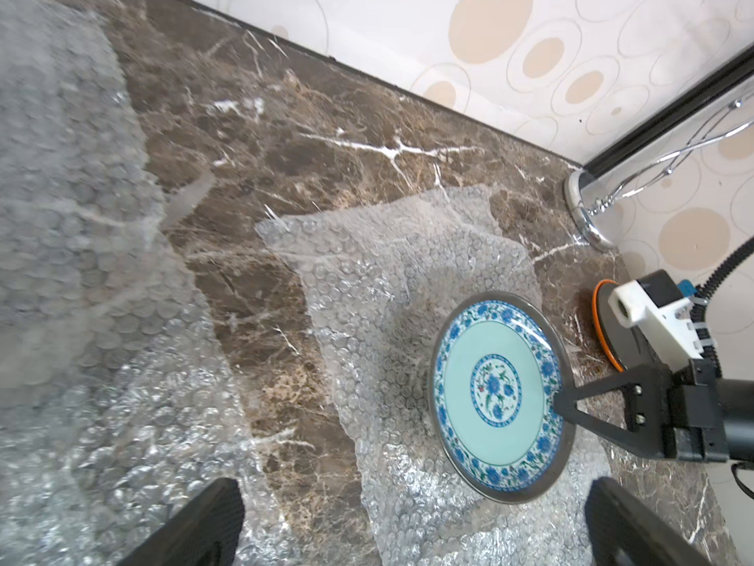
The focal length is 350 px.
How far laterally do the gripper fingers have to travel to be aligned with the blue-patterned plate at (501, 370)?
7.5 centimetres right or so.

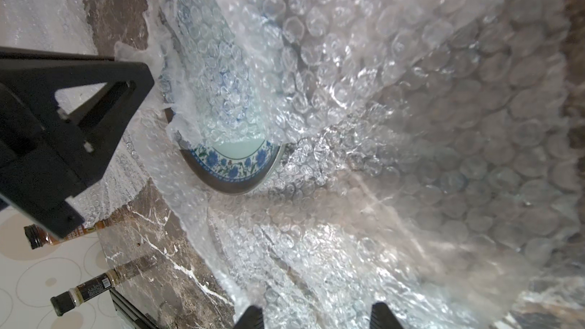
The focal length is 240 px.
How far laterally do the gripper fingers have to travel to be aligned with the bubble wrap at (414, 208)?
5.0 centimetres right or so.

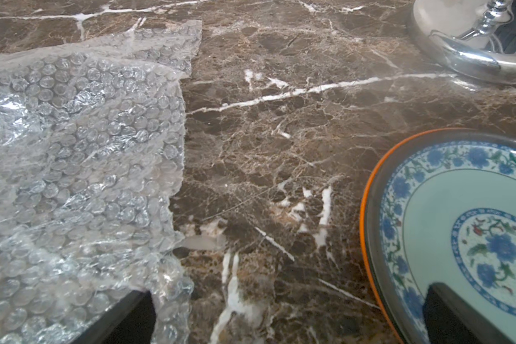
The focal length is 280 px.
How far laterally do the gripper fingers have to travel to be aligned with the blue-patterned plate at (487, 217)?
11.4 centimetres right or so.

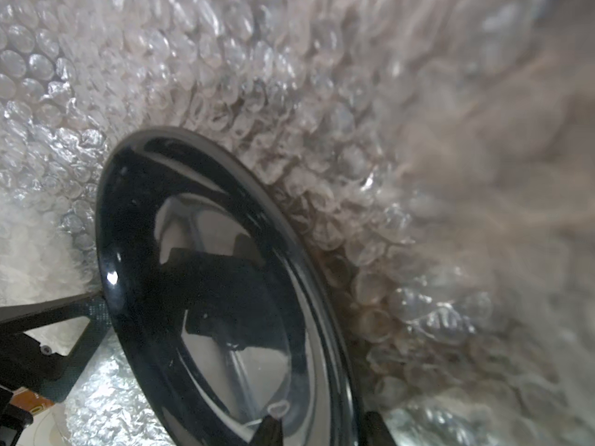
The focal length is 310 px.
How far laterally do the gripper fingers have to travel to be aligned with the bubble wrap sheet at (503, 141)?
3.6 centimetres right or so.

